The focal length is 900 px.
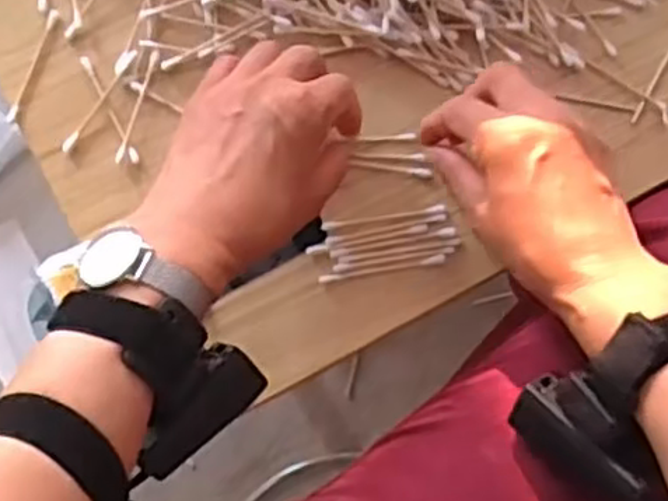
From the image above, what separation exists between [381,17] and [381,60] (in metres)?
0.034

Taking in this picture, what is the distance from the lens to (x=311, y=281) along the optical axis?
1.725 feet

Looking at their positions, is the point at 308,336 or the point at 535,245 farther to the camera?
the point at 308,336

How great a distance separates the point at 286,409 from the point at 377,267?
0.568 metres

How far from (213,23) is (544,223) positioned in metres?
0.244

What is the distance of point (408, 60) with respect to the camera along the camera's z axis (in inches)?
20.85

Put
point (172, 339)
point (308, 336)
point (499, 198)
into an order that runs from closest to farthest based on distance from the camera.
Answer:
1. point (172, 339)
2. point (499, 198)
3. point (308, 336)

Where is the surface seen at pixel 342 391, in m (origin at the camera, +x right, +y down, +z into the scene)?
(0.010, 0.166, 1.059)

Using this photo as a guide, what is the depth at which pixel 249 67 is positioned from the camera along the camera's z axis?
1.552ft

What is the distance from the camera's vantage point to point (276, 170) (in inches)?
16.98

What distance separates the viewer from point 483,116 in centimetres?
45.2

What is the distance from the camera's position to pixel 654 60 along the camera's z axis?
1.760 feet

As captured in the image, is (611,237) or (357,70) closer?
(611,237)

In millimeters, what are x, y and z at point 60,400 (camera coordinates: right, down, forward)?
(-110, 61, 368)

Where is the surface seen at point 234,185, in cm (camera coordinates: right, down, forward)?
(-4.6, -3.1, 42.3)

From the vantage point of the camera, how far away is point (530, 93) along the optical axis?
1.505 feet

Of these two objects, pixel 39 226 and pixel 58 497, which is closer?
pixel 58 497

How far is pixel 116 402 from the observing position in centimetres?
37.5

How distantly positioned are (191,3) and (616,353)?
324 mm

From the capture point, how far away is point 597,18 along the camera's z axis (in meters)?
0.535

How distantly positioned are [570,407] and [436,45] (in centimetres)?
22.9

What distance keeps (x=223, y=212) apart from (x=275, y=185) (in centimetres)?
3.1

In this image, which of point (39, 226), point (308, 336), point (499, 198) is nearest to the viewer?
point (499, 198)
